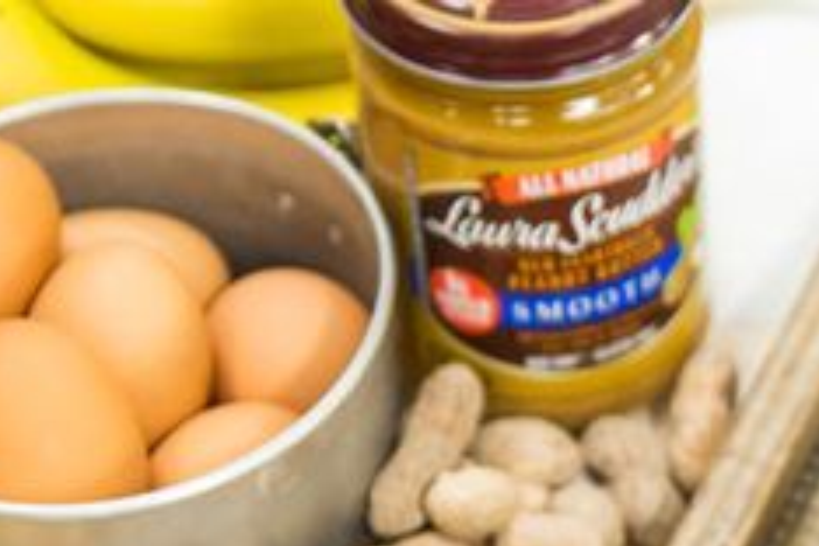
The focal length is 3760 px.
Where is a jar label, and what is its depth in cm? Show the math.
Pixel: (565, 253)
Endpoints: (428, 299), (698, 211)
Size in the image = √((698 − 428)² + (299 − 211)²) = 284 px
Physical size ≈ 6.6 cm
Distance = focal length × physical size / size in the image = 3760 × 6.6 / 284 = 87.4 cm
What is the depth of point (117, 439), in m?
0.822
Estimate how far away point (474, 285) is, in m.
0.878
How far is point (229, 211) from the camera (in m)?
0.899
